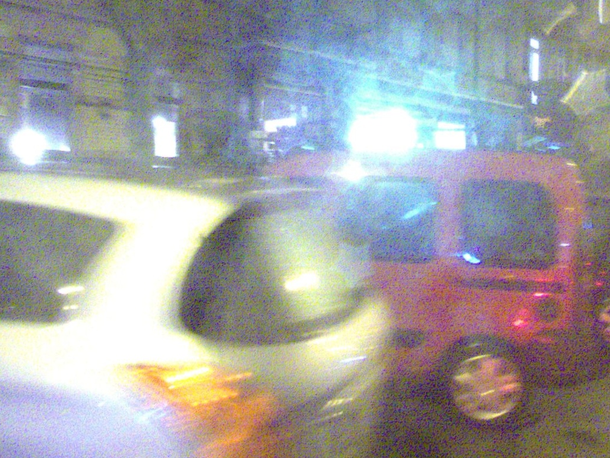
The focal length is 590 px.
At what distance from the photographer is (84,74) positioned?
36.8 feet

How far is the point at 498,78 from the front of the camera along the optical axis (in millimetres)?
21104

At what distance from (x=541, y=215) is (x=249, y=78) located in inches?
425

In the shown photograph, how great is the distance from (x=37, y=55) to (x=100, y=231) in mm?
9206

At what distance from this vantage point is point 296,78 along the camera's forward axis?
1450 cm

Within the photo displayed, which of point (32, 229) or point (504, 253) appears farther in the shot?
point (504, 253)

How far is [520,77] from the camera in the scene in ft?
72.2

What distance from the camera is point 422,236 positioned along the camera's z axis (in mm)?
3940

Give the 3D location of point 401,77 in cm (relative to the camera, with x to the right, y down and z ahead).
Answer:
(281, -427, 1723)

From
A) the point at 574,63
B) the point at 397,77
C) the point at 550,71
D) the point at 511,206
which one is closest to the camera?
the point at 511,206

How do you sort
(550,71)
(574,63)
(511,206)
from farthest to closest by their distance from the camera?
(574,63)
(550,71)
(511,206)

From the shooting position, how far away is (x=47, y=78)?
13.2 m

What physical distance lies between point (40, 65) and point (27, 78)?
8.10 ft

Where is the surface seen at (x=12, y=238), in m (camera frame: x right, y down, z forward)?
(-0.96, 0.03, 1.90)

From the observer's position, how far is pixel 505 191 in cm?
388

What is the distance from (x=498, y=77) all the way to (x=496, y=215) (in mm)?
18769

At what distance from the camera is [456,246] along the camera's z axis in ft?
12.7

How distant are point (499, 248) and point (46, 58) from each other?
8710 mm

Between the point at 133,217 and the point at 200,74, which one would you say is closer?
the point at 133,217

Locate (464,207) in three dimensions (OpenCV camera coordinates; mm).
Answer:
(1048, -139, 3922)

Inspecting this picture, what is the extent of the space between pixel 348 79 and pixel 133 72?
27.7 feet

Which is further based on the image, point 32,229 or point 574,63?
point 574,63

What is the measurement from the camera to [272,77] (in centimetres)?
1410
